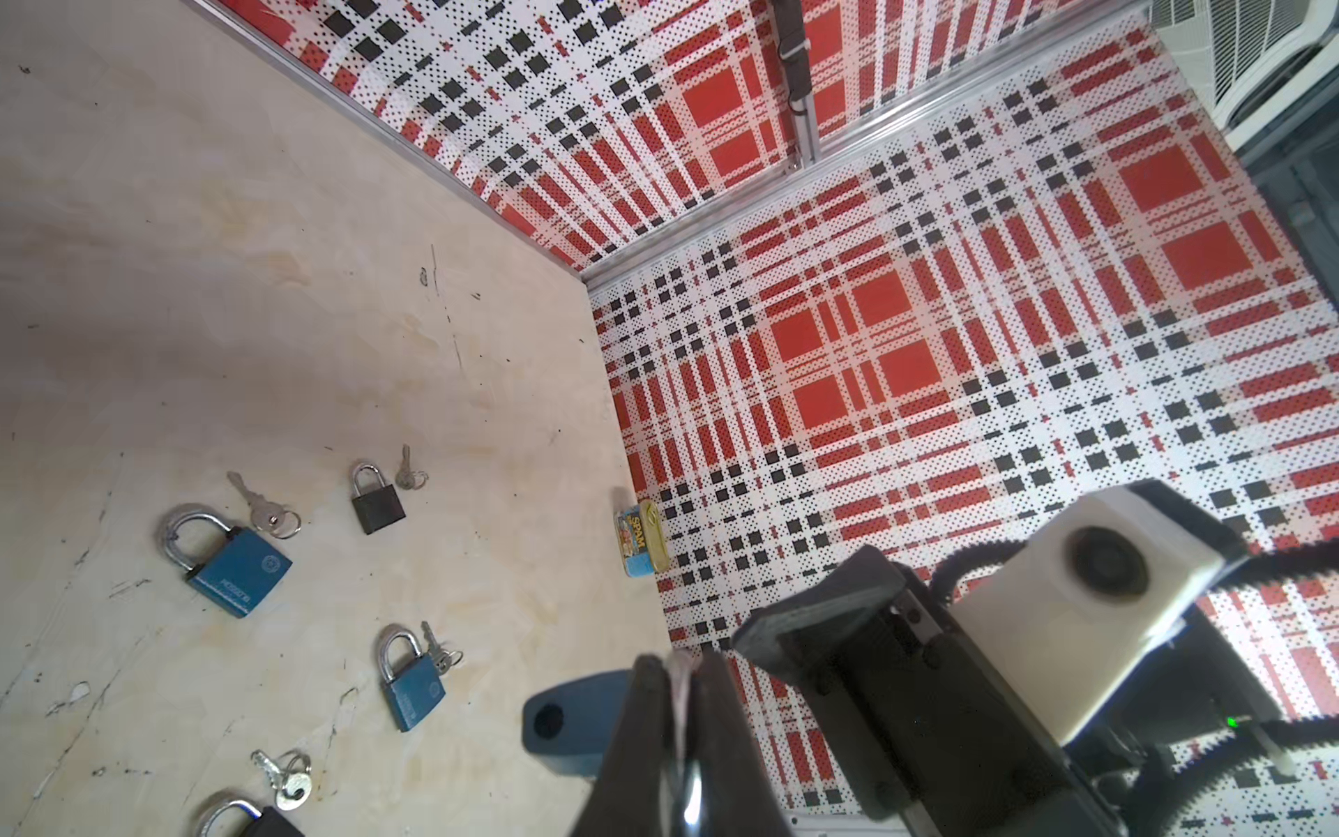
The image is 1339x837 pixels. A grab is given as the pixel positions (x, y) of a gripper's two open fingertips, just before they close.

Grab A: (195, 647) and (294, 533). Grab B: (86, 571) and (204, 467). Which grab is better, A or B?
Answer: A

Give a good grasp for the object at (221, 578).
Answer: [[166, 605], [259, 520]]

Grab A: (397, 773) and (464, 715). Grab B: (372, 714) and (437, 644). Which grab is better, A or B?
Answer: B

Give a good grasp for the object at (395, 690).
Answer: [[370, 702], [439, 647]]

